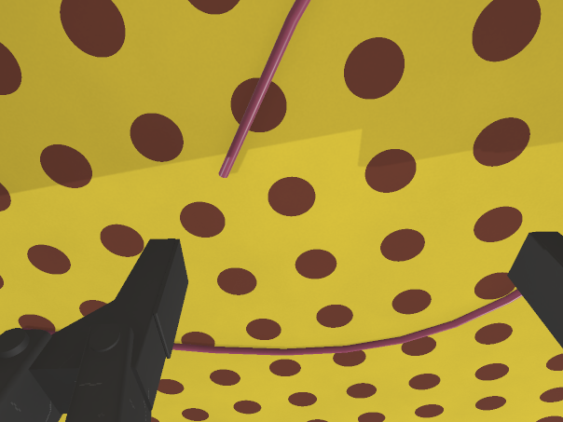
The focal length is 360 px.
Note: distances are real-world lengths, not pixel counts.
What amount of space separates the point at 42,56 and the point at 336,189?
9.4 centimetres

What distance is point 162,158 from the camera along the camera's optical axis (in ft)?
0.38

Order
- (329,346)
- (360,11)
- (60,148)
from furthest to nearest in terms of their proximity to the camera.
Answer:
(329,346) > (60,148) > (360,11)

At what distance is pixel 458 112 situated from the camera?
105 mm

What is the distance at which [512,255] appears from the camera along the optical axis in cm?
13.8

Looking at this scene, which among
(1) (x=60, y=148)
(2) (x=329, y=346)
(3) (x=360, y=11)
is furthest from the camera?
(2) (x=329, y=346)

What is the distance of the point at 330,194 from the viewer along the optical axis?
0.12m

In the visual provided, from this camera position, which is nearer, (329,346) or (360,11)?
(360,11)

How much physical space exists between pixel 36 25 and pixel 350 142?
0.09 m

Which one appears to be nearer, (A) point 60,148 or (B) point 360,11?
(B) point 360,11

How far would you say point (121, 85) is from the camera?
101 mm

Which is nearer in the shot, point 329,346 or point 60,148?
point 60,148

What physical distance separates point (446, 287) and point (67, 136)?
0.494 ft

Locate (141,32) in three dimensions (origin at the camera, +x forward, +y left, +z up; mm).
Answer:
(93, 37, 47)

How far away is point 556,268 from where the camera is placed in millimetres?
77

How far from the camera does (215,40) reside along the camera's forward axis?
9.4 cm

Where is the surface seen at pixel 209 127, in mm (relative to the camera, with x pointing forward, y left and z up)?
(108, 22, 25)

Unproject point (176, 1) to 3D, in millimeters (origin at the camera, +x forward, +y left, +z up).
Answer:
(89, 26, 52)

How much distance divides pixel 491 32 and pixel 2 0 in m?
0.12

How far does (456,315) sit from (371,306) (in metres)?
0.04

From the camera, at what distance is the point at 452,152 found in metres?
0.11

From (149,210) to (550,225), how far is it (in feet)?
0.47

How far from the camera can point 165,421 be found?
0.729 ft
